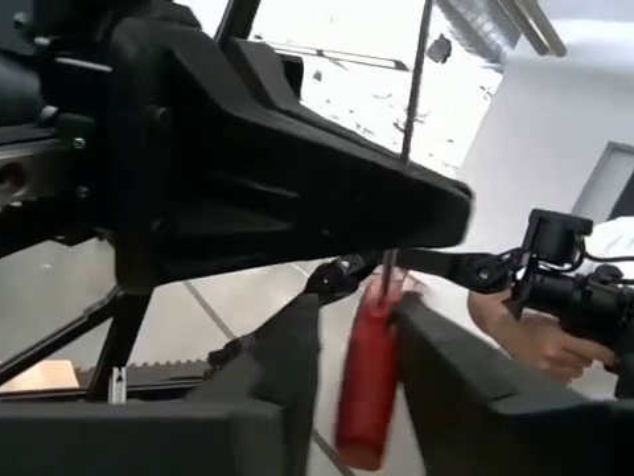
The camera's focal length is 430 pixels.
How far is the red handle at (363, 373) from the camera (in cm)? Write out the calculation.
True size ~ 1.2 cm
Endpoints: (344, 371), (396, 378)
Apparent size = sqrt((396 - 344)**2 + (378 - 371)**2) = 52 px
Distance = focal length * true size / apparent size = 430 * 1.2 / 52 = 9.9 cm
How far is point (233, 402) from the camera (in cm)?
5.7
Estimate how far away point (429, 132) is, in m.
3.96
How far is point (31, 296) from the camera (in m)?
2.27
